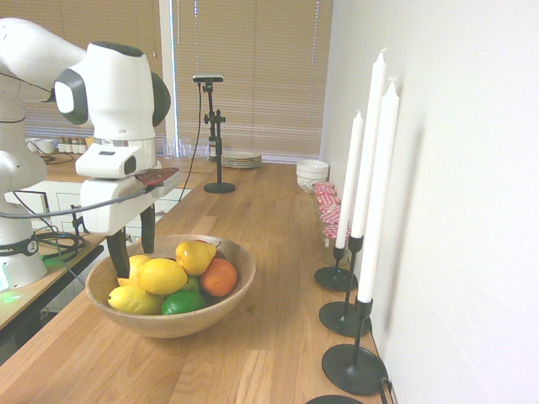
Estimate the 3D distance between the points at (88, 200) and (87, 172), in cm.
3.7
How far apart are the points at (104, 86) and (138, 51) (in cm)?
6.9
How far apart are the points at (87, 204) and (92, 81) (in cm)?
16.7
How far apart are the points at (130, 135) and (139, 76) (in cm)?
8.3
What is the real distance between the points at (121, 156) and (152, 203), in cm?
16.0
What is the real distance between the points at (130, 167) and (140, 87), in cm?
11.4
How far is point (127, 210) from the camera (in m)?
0.494
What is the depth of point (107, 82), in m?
0.440
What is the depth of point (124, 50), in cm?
44.3
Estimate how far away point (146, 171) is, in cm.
52.2
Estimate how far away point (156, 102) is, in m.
0.572
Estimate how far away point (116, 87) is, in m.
0.443
